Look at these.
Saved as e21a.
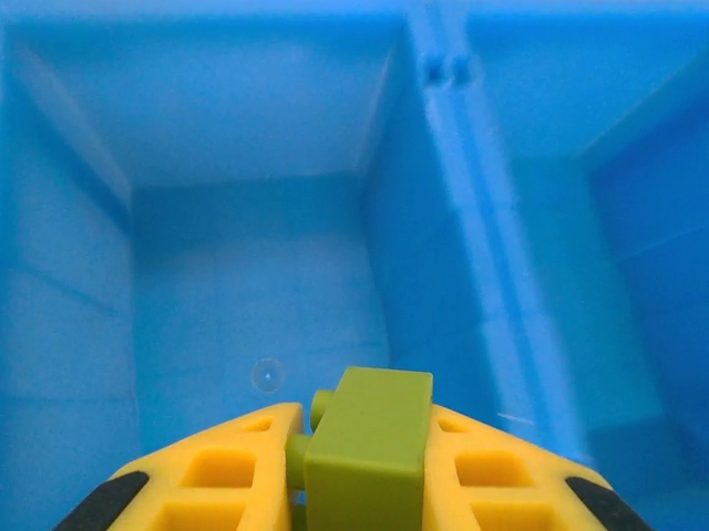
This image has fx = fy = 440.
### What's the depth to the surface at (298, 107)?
0.193 m

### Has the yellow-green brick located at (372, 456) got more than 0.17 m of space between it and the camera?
No

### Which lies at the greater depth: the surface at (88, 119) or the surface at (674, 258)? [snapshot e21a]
The surface at (674, 258)

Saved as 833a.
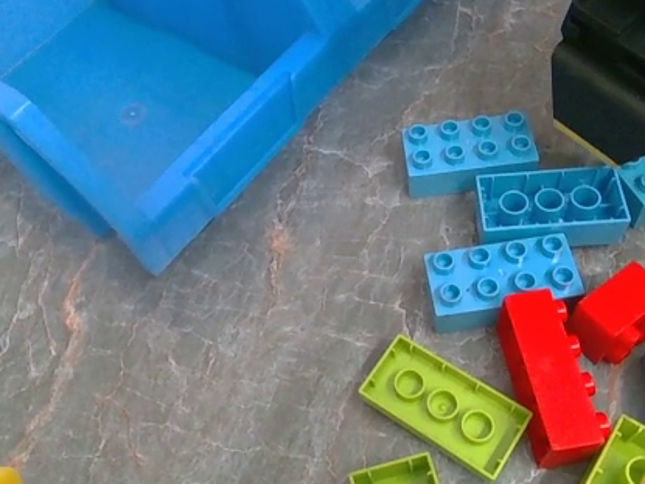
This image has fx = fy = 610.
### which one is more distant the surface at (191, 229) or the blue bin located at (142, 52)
The blue bin located at (142, 52)

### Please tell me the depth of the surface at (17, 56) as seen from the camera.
0.420 m

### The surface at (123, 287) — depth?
0.316 m

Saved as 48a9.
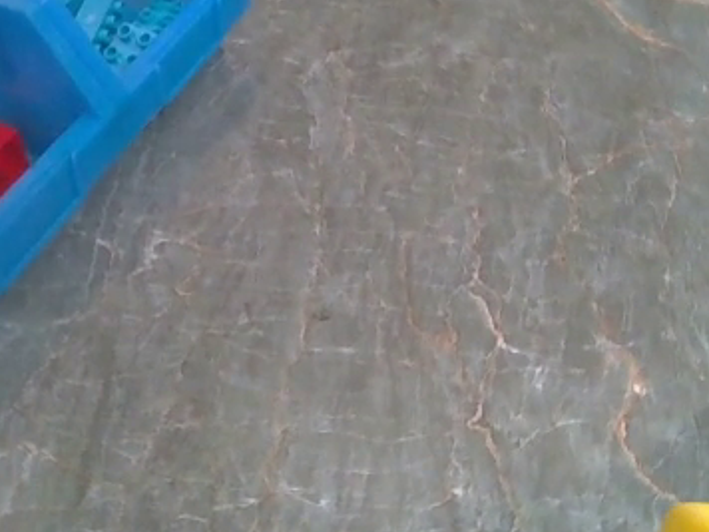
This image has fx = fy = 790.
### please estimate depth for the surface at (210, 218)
0.442 m

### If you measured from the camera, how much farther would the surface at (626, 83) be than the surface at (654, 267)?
0.093 m

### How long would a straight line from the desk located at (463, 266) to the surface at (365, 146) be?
0.103 m

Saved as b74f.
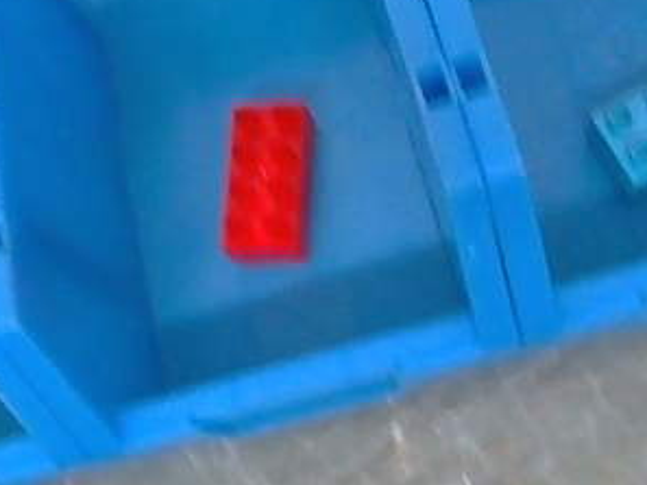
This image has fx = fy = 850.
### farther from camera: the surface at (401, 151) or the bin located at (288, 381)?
The surface at (401, 151)

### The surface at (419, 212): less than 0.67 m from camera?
Yes

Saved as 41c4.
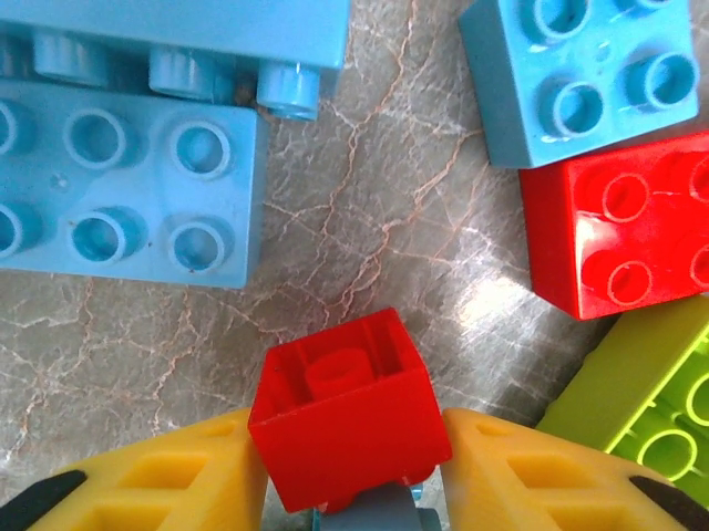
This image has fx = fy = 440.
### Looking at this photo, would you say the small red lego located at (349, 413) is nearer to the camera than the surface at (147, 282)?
Yes

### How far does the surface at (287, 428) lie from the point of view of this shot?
0.072 m

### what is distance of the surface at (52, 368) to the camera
0.100 m

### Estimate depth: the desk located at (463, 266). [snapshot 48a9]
0.433 m

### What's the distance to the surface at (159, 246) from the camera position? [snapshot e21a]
0.229 m

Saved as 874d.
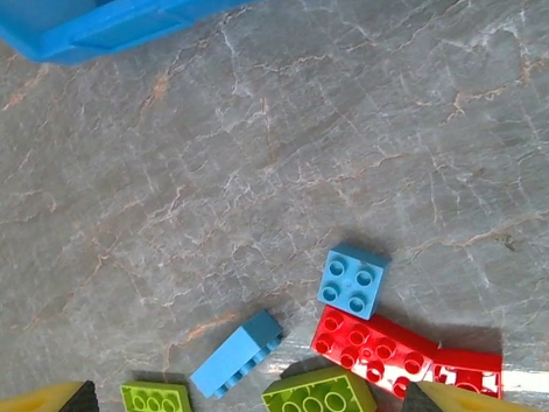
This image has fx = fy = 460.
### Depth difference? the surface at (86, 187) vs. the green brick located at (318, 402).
0.096 m

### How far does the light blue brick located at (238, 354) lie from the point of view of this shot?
0.282 m

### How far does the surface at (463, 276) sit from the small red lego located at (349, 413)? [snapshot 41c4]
0.046 m

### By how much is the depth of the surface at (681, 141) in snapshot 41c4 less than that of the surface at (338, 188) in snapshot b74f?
0.282 m

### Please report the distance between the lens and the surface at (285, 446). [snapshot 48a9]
0.362 m

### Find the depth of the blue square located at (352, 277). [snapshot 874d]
0.253 m

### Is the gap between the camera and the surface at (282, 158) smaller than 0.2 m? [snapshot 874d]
No

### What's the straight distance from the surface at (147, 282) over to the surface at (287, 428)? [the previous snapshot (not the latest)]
0.048 m

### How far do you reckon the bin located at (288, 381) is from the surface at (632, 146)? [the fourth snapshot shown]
0.152 m

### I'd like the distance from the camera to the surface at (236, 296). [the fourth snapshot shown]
0.356 m

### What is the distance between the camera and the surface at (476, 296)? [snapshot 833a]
0.264 m

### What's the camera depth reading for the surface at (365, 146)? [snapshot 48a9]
0.484 m

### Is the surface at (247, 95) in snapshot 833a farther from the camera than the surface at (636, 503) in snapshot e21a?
Yes

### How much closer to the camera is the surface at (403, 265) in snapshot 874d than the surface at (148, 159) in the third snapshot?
0.206 m

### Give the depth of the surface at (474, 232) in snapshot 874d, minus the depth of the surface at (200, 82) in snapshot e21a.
0.070 m

